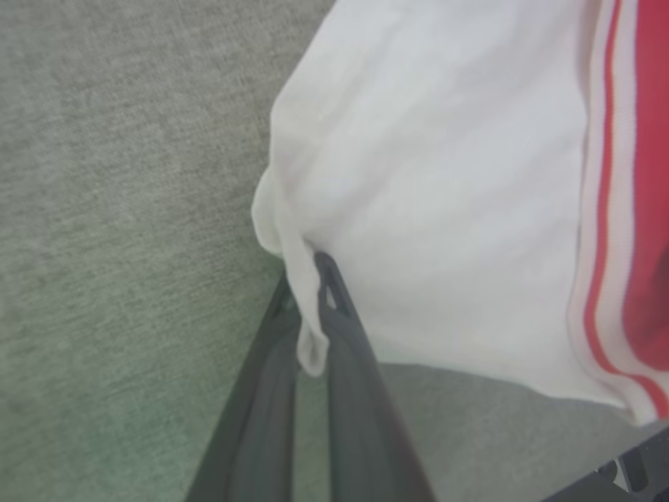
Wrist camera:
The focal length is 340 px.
Q: In this photo, does the point at (500, 158) lie less than 22 cm from the point the shot was taken from?
A) Yes
B) No
A: A)
Q: Determine the distance from the point at (97, 404) to the point at (500, 158).
A) 13.1 cm
B) 26.5 cm
C) 18.6 cm
A: A)
Q: Range to the point at (614, 123)?
A) 18.6 cm
B) 10.4 cm
A: B)
Q: Depth estimate for the point at (88, 371), please.
A) 17.1 cm
B) 4.3 cm
C) 34.1 cm
D) 8.6 cm
A: D)
